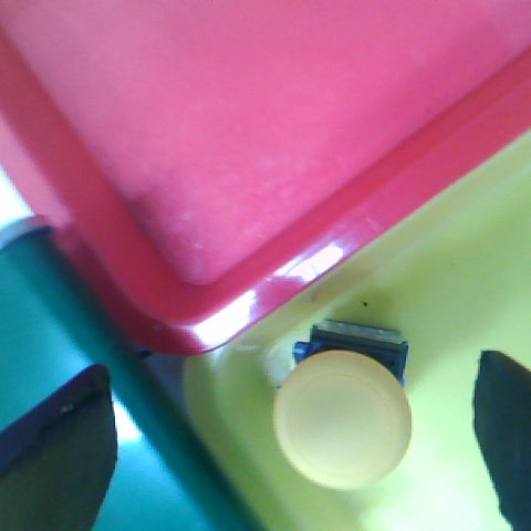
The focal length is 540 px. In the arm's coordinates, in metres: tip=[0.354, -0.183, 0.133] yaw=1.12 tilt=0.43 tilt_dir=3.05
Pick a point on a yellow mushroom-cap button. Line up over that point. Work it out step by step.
Yellow mushroom-cap button: pixel (342, 408)
Where the gripper would land: (323, 371)
Offset right in the picture ≈ 0.005 m
Offset up in the picture ≈ -0.011 m
Picture right, in the arm's axes = (cos(yaw), sin(yaw)) = (cos(1.12), sin(1.12)) = (0.436, 0.900)
Picture up, in the arm's axes = (-sin(yaw), cos(yaw)) = (-0.900, 0.436)
Move = offset right * picture right + offset up * picture up = 0.005 * (0.436, 0.900) + (-0.011) * (-0.900, 0.436) = (0.012, 0.000) m
New position = tip + move = (0.354, -0.183) + (0.012, 0.000) = (0.366, -0.183) m
Length of the move = sqrt(0.012^2 + 0.000^2) = 0.012 m
Lined up before moving (within 0.02 m)? 0.012 < 0.02, so yes
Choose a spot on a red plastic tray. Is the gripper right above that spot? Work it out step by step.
Red plastic tray: pixel (211, 149)
Where the gripper would land: (323, 371)
Offset right in the picture ≈ -0.053 m
Offset up in the picture ≈ 0.081 m
Picture right, in the arm's axes = (cos(yaw), sin(yaw)) = (cos(1.12), sin(1.12)) = (0.436, 0.900)
Picture up, in the arm's axes = (-sin(yaw), cos(yaw)) = (-0.900, 0.436)
Move = offset right * picture right + offset up * picture up = -0.053 * (0.436, 0.900) + 0.081 * (-0.900, 0.436) = (-0.096, -0.012) m
New position = tip + move = (0.354, -0.183) + (-0.096, -0.012) = (0.258, -0.195) m
Length of the move = sqrt((-0.096)^2 + (-0.012)^2) = 0.097 m
Lined up (within 0.02 m)? 0.097 >= 0.02, so no
